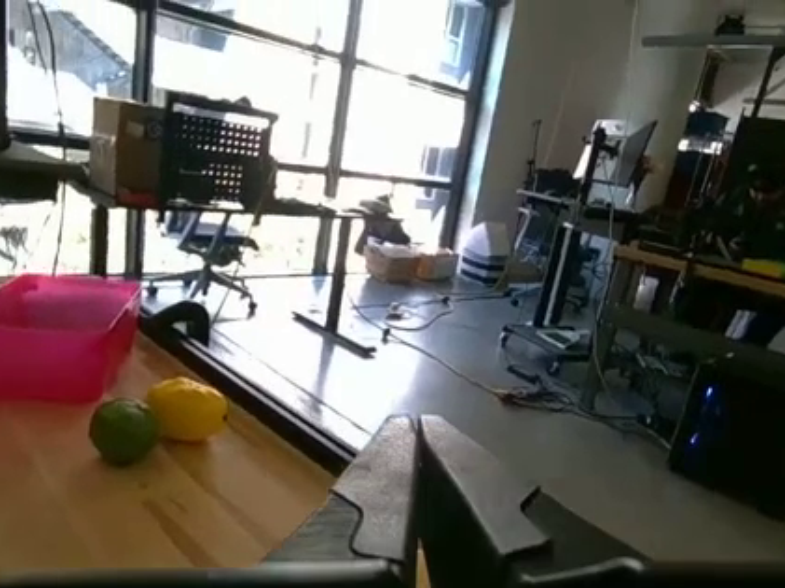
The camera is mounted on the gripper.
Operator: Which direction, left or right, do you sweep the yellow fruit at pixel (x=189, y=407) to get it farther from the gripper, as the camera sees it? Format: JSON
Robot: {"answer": "left"}
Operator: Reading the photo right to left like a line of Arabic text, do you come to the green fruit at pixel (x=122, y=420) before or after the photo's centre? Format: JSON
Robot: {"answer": "after"}
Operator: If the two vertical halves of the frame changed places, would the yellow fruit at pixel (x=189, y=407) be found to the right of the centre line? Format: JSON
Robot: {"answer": "yes"}
